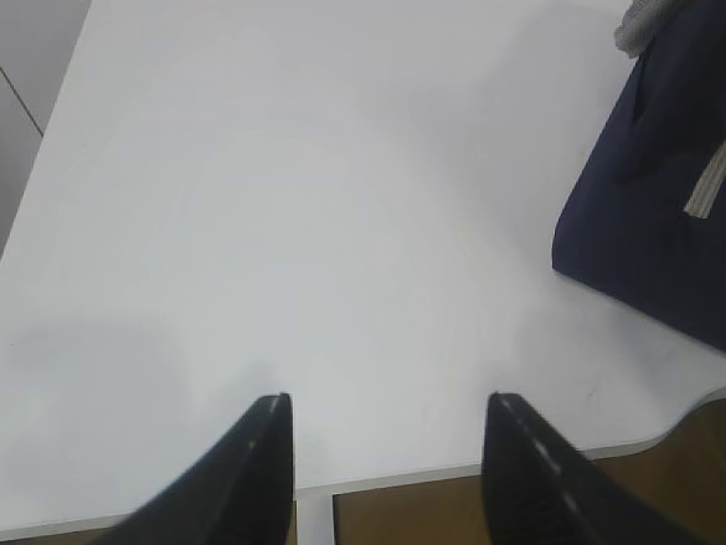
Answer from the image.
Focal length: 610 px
- Gripper needs to go left or right to reach the grey zipper?
- right
- Gripper-frame vertical error to the grey zipper? Use m.
- up by 0.004 m
- The grey zipper — how far ahead of the fingertips along the approach axis? Use m.
- 0.200 m
